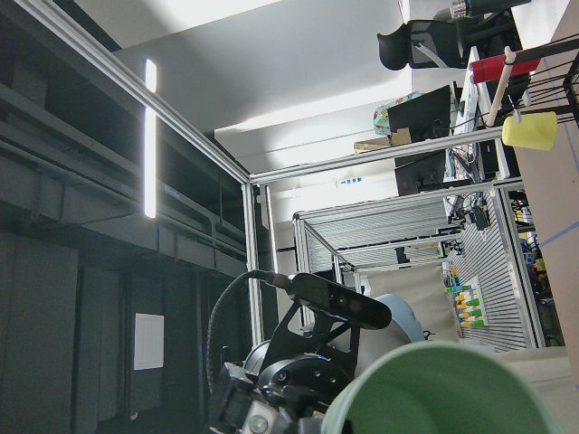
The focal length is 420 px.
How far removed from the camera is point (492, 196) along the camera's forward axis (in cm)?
188.9

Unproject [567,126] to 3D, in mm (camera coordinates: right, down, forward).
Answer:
(622, -200, 931)

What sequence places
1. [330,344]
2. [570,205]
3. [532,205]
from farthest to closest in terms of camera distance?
[532,205], [570,205], [330,344]

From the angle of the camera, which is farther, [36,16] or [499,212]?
[499,212]

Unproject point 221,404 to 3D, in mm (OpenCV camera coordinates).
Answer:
(-37, 103, 226)

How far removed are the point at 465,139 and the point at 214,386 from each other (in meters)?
1.315

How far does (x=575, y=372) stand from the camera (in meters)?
1.152

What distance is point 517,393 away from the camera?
0.526ft

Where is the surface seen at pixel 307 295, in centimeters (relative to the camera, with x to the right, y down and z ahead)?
(1.4, 6.6, 34.4)

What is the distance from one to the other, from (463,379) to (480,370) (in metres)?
0.012

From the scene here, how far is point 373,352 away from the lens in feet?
1.357

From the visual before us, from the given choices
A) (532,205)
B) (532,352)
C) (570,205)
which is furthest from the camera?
(532,352)

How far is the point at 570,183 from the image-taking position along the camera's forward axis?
97.1 cm

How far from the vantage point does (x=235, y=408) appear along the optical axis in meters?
0.219

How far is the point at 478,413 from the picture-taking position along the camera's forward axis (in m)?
0.181

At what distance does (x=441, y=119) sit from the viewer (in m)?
2.191

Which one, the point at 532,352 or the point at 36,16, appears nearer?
the point at 36,16

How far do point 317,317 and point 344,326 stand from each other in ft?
0.081

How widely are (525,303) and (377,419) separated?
1.841m

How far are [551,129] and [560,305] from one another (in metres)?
0.615

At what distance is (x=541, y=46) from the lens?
68.7 centimetres

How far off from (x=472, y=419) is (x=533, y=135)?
770mm

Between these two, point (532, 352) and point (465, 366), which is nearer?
point (465, 366)
